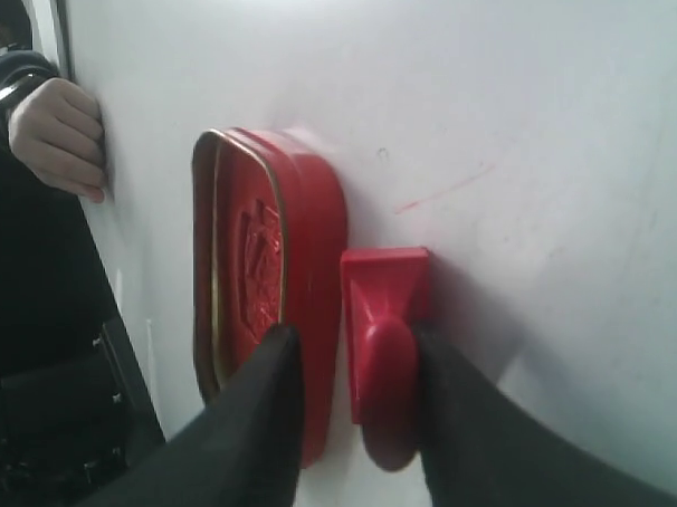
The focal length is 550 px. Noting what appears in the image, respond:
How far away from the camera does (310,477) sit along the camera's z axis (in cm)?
20.8

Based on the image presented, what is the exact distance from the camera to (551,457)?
6.9 centimetres

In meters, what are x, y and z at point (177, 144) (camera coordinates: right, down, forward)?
(-0.092, -0.062, 0.314)

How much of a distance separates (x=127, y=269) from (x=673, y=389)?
46.5 centimetres

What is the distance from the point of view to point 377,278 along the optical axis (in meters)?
0.12

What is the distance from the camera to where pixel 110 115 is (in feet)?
1.49

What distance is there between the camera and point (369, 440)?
0.11 metres

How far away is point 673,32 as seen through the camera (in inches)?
3.38

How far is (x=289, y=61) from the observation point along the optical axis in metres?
0.19

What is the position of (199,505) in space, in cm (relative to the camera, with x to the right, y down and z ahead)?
(-1.5, 2.7, 6.2)

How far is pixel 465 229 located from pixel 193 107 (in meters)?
0.20

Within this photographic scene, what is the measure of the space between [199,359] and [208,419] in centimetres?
18.4

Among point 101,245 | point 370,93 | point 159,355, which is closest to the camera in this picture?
point 370,93

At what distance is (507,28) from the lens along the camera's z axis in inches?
4.41

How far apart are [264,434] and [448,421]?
0.095 ft

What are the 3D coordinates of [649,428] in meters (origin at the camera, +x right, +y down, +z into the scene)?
(0.054, 0.030, 0.098)

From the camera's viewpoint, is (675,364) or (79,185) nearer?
(675,364)

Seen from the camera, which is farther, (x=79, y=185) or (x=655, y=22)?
(x=79, y=185)

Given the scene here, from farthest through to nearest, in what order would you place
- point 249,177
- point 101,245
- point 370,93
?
point 101,245 → point 249,177 → point 370,93

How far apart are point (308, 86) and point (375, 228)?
0.186 feet

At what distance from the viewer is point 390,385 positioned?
10.4 cm

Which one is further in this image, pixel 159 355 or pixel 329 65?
pixel 159 355

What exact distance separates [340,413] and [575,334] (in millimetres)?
94
